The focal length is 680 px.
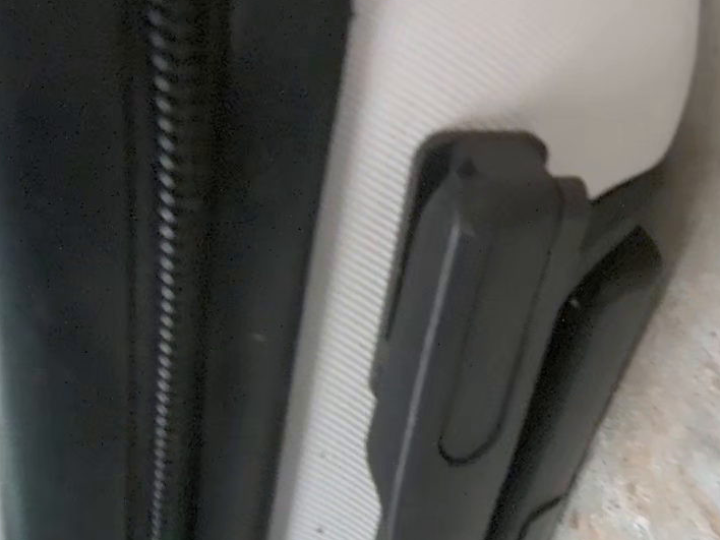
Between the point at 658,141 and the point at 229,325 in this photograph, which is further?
the point at 658,141

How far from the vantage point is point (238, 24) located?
75 mm

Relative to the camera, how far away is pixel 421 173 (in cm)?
9.1

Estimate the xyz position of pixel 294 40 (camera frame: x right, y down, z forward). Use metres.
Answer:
(-0.006, -0.023, 0.078)

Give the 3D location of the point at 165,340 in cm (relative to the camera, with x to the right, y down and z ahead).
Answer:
(-2.1, 0.8, 8.7)

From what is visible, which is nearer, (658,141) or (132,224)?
(132,224)

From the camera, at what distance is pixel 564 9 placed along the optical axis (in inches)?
3.67

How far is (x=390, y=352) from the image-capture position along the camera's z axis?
0.338ft

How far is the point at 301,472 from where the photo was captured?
4.53 inches

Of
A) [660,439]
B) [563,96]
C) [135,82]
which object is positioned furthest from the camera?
[660,439]

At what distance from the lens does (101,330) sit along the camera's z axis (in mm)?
84

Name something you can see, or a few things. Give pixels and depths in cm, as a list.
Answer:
- black zipper (156, 129): 7.5 cm
- black handle (483, 322): 9.4 cm

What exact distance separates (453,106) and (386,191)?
0.046 feet

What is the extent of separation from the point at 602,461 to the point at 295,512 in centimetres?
8.8

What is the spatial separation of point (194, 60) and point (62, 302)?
2.7cm

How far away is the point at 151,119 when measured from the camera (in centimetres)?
7.4

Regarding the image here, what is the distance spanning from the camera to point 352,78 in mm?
85
